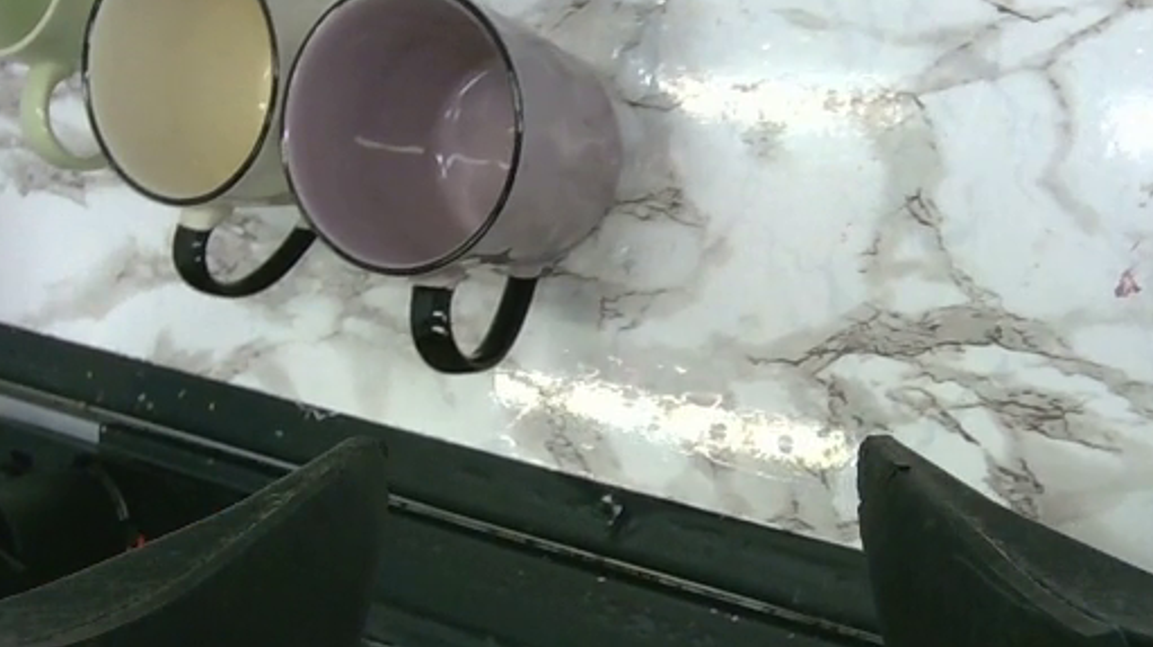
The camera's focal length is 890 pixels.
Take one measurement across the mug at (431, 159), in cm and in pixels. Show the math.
True span ≈ 8.9 cm
Opposite edges: (358, 264), (523, 30)
Apparent span = √((523 - 358)² + (264 - 30)²) = 286 px
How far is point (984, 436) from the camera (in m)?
0.302
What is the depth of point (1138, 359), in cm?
28.3
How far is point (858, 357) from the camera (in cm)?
31.4
